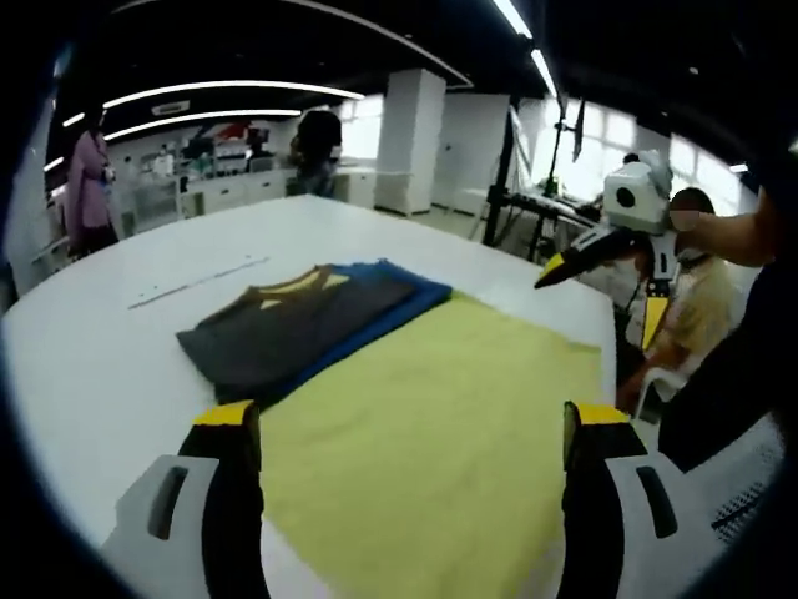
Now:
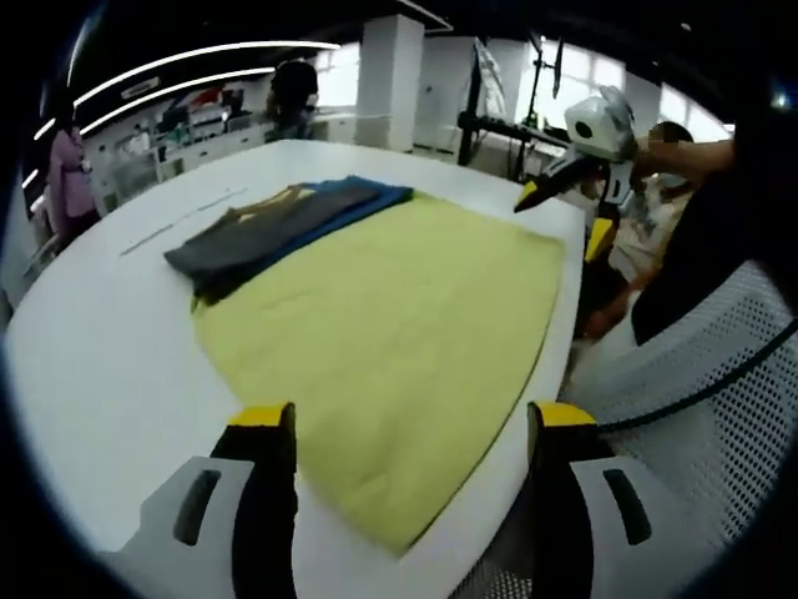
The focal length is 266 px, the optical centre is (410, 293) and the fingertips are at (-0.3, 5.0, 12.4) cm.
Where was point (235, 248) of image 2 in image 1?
[259, 357]
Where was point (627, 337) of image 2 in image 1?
[654, 440]
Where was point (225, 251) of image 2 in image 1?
[247, 359]
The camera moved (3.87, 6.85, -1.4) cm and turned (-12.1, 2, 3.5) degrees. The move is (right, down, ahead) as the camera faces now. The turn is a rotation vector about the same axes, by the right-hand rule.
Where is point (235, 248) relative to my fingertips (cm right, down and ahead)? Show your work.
In image 1: (259, 357)
Lens distortion: too large to triangulate
Estimated depth ≈ 24.2 cm
Right of the camera ≈ -19.2 cm
Down from the camera ≈ -4.9 cm
From the fingertips = (right, down, depth) − fingertips = (-19.2, -4.9, 24.2) − (-0.3, 5.0, 12.4) = (-18.9, -9.9, 11.8) cm
Is that point where the fingertips would close? no
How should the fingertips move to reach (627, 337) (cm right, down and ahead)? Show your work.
In image 1: (654, 440)
Lens distortion: too large to triangulate
Estimated depth ≈ 16.1 cm
Right of the camera ≈ 17.9 cm
Down from the camera ≈ 3.6 cm
From the fingertips = (right, down, depth) − fingertips = (17.9, 3.6, 16.1) − (-0.3, 5.0, 12.4) = (18.2, -1.4, 3.7) cm
Is that point where the fingertips would close? no
